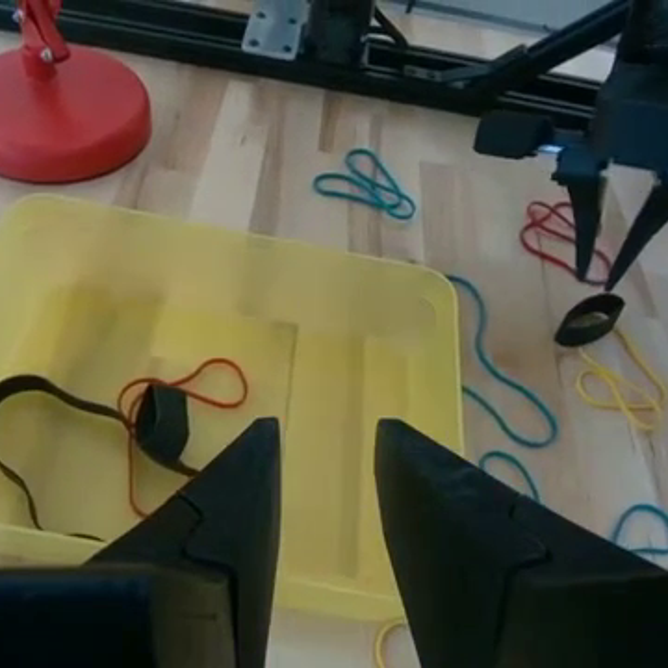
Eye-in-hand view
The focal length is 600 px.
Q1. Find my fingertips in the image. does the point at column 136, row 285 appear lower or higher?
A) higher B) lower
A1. A

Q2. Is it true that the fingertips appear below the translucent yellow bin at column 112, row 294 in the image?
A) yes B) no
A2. A

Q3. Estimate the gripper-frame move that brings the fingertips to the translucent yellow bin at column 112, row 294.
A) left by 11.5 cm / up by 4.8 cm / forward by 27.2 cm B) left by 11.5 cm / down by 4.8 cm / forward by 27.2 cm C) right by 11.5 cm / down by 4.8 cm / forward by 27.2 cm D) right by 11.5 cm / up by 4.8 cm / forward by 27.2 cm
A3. B

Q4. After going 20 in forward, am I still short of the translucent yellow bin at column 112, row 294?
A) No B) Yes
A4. A

